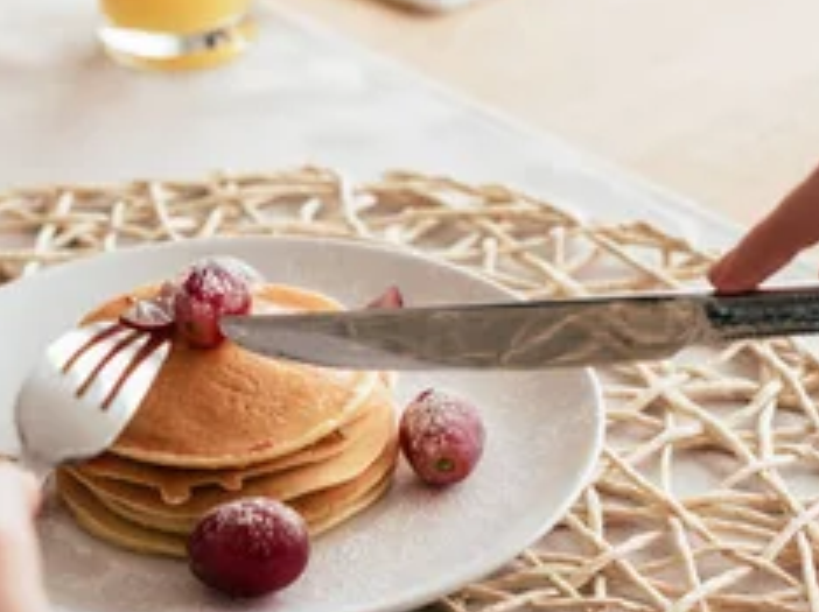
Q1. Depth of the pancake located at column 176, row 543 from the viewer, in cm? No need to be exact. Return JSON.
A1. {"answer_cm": 111}

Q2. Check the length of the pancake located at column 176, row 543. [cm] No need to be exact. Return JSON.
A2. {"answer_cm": 9}

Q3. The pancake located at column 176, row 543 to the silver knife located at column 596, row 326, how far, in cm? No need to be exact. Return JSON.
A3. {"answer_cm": 13}

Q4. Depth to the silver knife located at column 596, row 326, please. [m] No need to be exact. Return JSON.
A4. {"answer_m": 1.13}

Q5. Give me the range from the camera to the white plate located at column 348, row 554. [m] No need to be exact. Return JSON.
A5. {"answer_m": 1.11}

